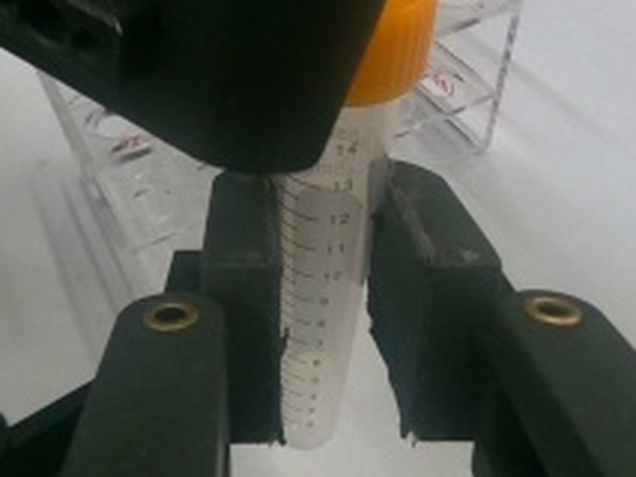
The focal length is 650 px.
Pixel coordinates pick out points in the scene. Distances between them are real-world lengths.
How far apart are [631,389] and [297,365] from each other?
5.7cm

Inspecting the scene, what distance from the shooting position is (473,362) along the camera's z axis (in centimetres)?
8.1

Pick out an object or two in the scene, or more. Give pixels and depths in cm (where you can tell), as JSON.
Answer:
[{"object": "orange cap", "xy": [395, 31], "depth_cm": 7.1}, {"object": "clear plastic rack", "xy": [458, 58]}]

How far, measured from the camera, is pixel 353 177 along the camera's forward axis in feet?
0.28

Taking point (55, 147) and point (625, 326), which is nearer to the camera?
point (625, 326)

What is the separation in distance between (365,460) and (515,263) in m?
0.09

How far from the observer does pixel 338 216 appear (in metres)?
0.09

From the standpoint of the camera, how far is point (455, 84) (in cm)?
24.2

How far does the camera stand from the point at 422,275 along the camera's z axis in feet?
0.25

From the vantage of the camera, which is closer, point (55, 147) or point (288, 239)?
point (288, 239)

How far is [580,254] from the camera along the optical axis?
0.777 feet

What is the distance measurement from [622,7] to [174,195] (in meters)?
0.26

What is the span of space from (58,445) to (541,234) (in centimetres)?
20.9

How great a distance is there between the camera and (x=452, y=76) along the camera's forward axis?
24.0 cm

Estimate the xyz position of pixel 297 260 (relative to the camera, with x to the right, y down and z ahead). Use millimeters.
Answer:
(-3, 3, 95)

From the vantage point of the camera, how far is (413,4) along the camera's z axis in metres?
0.07

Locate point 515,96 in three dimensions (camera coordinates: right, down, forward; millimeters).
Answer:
(87, -63, 292)

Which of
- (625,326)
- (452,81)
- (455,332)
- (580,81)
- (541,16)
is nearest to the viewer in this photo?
(455,332)
